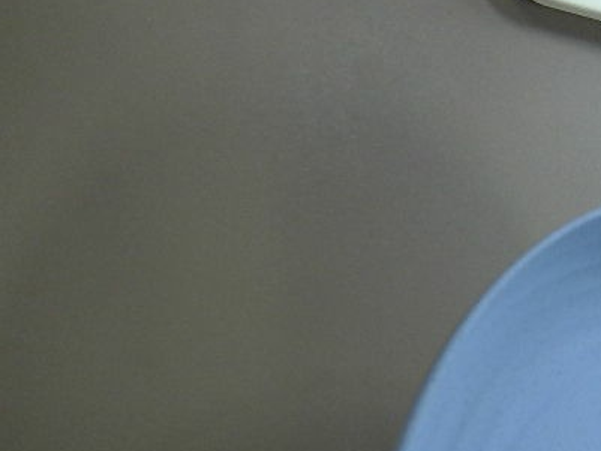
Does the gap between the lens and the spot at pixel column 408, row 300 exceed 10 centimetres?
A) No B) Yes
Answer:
B) Yes
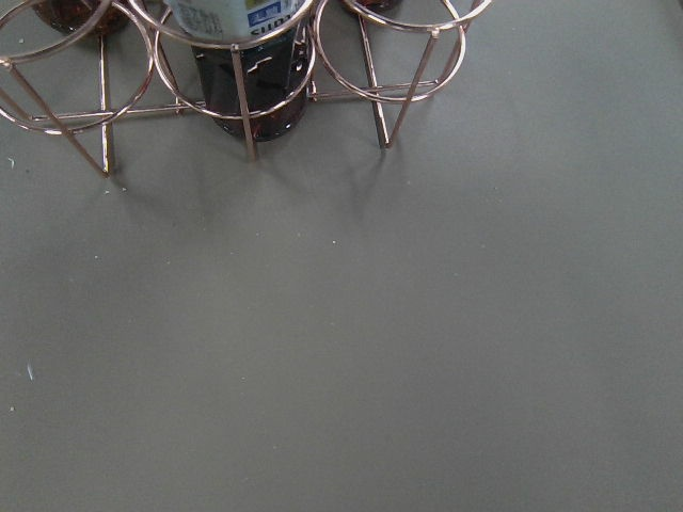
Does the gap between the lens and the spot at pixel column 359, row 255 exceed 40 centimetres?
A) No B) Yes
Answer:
A) No
